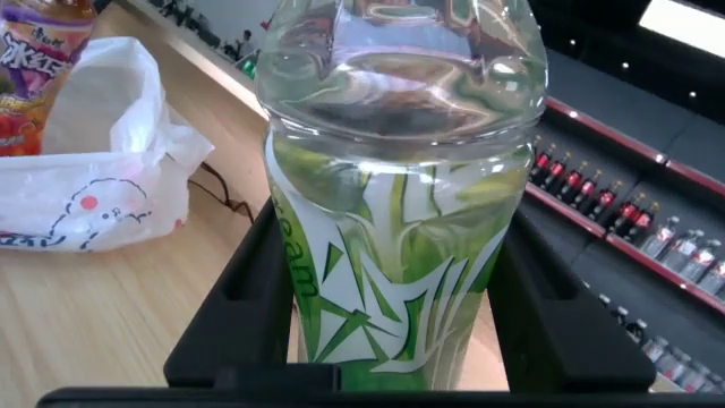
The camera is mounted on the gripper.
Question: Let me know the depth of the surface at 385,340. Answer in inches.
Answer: Roughly 3.6 in.

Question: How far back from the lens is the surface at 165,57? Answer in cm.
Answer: It's roughly 73.0 cm from the lens.

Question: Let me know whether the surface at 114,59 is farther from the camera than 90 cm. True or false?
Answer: false

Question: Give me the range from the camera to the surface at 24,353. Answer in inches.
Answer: Approximately 9.2 in.

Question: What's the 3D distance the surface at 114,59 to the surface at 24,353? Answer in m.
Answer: ~0.347 m

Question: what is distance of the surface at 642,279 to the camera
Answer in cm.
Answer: Its depth is about 165.4 cm.

